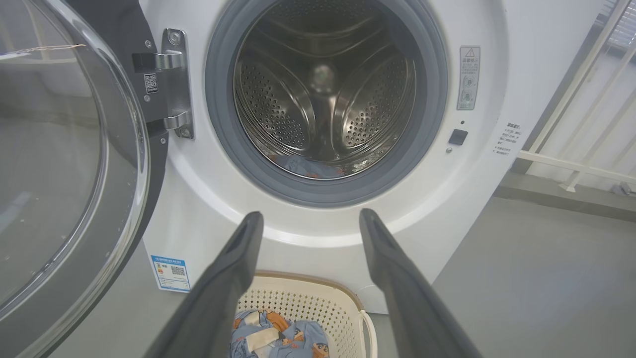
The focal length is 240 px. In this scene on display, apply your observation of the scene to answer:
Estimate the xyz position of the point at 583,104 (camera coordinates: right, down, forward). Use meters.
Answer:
(1.282, -0.335, 1.118)

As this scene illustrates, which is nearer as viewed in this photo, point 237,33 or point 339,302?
point 237,33

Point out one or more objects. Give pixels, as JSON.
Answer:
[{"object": "drum", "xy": [278, 99]}]

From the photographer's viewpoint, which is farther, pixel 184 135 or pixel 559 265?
pixel 559 265

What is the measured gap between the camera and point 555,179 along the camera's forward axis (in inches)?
53.61

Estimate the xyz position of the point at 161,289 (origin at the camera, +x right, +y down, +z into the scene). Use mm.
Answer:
(-318, 239, 502)

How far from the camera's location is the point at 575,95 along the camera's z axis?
3.629 feet

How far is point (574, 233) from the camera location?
1.058 meters

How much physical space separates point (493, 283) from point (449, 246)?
0.455 m

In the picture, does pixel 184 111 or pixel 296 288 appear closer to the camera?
pixel 184 111

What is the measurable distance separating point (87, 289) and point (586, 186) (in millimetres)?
2066

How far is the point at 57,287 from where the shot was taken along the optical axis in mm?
171

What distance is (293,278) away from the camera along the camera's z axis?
1.550 feet

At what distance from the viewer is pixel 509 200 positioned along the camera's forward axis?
4.047 ft

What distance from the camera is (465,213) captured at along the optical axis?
0.400m

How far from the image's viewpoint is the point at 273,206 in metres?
0.414

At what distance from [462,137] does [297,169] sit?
252 millimetres

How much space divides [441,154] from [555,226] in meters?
1.183
